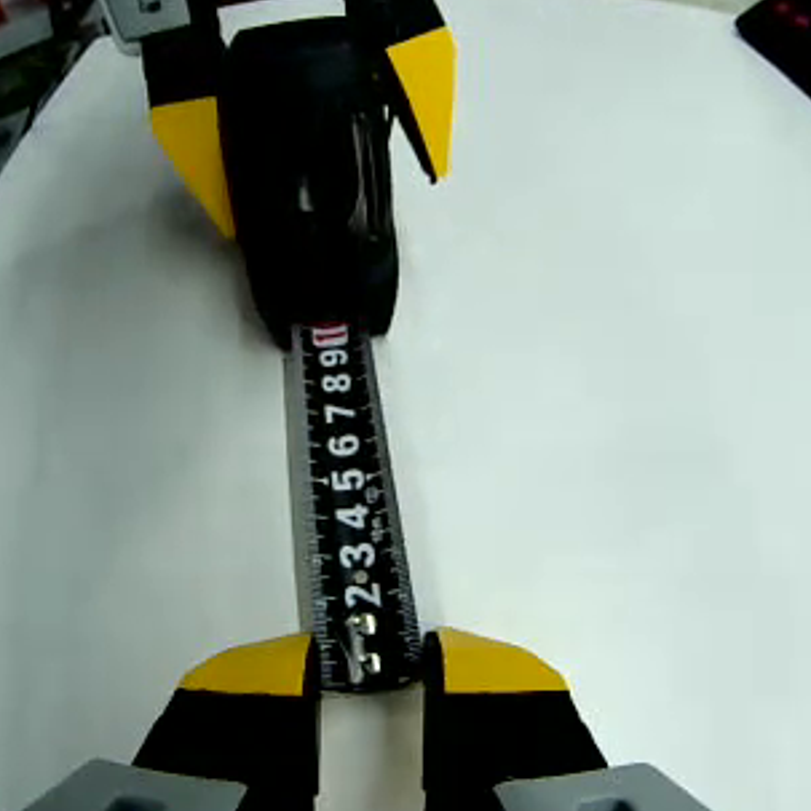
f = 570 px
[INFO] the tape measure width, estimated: 24 millimetres
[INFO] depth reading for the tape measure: 115 millimetres
